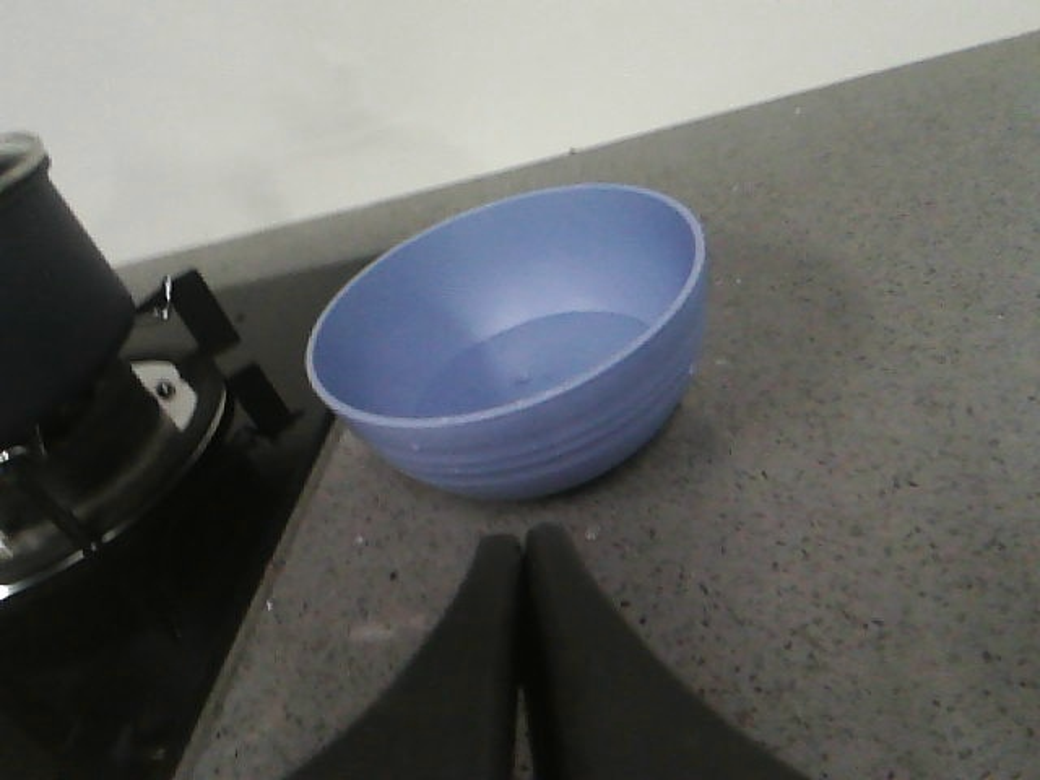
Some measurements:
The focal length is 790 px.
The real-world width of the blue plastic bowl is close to 0.13 m.
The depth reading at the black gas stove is 0.35 m.
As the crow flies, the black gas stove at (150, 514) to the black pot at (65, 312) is 0.09 m.
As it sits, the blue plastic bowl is 0.07 m tall.
